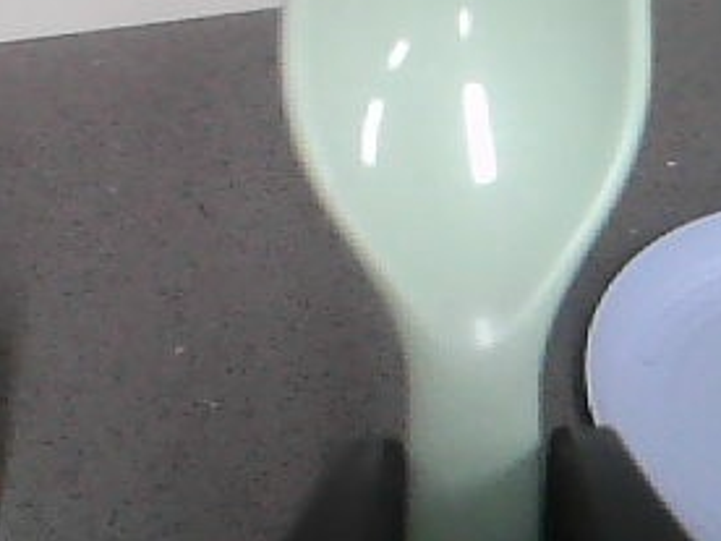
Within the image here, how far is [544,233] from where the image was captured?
11.7 centimetres

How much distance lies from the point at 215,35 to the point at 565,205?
0.67 metres

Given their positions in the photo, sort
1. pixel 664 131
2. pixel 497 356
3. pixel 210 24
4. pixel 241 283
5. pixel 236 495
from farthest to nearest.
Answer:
1. pixel 210 24
2. pixel 664 131
3. pixel 241 283
4. pixel 236 495
5. pixel 497 356

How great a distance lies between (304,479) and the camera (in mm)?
527

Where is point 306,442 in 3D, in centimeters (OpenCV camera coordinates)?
(-2.1, 7.1, 54.1)

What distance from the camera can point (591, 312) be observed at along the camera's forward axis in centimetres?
57.6

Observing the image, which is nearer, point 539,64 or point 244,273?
point 539,64

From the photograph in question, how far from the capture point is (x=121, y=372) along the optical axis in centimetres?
57.6

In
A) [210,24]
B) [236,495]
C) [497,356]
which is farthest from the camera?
[210,24]

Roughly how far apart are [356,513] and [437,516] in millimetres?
14

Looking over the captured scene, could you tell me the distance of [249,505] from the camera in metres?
0.52

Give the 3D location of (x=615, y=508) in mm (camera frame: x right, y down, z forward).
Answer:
(20, 18, 100)

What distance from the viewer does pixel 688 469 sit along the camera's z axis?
50.5cm

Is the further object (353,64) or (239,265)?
(239,265)

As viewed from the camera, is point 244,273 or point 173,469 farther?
point 244,273

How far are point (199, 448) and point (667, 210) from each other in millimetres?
255

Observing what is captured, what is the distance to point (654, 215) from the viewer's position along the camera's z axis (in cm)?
62.7

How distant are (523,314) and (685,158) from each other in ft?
1.86

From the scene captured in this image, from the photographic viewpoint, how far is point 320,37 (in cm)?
12.0

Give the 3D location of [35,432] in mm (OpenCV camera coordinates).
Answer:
(-133, 67, 555)

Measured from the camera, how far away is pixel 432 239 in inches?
4.59

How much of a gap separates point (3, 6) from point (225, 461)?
35.7cm

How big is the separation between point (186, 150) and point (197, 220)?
0.186 ft
